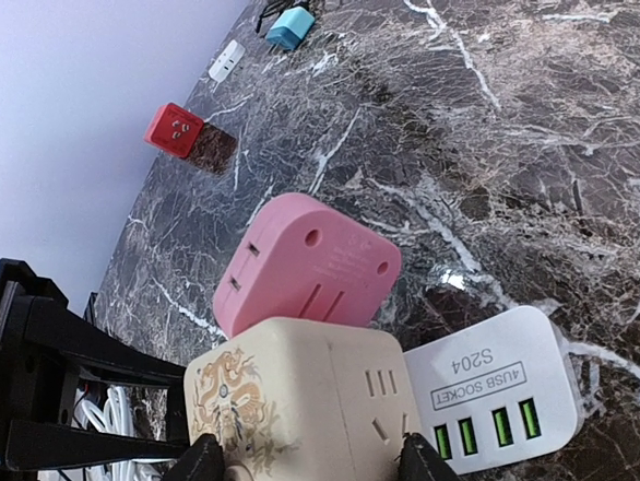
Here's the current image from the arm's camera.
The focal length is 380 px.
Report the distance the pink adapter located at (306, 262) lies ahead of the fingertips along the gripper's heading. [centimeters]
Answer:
4.9 cm along the approach axis.
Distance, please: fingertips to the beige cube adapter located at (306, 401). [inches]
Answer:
The gap is 0.8 in.
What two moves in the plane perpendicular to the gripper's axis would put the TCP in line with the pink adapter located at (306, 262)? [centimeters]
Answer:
Move 0.2 cm left and 3.4 cm up.
